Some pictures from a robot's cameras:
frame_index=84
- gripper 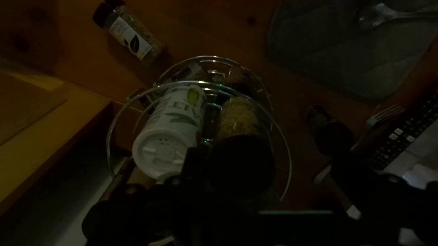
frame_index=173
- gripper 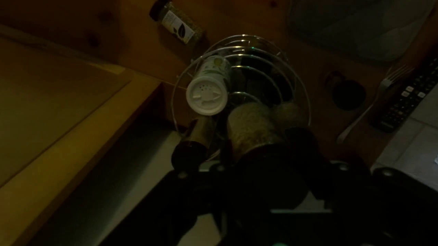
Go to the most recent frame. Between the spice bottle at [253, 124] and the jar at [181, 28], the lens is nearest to the spice bottle.
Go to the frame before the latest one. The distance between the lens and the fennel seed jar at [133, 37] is 320 millimetres.
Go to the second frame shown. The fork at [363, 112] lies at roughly 474 millimetres from the camera.
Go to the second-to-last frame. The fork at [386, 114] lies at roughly 386 millimetres from the camera.
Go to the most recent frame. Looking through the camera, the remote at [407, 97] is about 434 millimetres away.
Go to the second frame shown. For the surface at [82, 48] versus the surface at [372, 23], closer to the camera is the surface at [372, 23].
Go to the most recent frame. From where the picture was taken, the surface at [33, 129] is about 295 millimetres away.
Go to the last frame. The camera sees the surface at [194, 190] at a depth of 115 millimetres.
